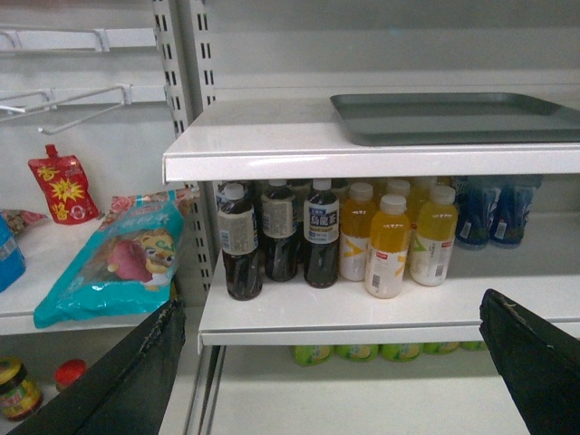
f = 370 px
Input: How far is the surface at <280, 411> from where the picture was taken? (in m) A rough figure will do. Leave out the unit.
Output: 0.75
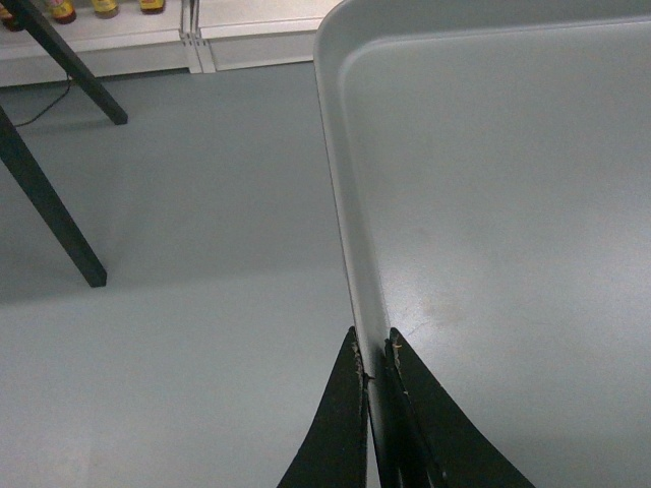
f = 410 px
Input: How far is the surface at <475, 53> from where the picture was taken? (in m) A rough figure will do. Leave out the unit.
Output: 0.15
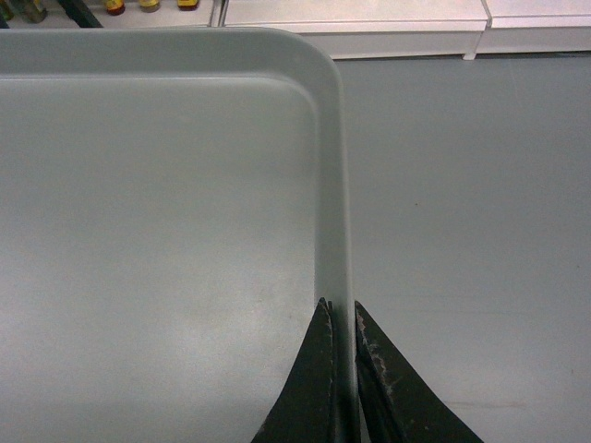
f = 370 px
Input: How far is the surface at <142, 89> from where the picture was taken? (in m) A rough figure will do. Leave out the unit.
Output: 0.15
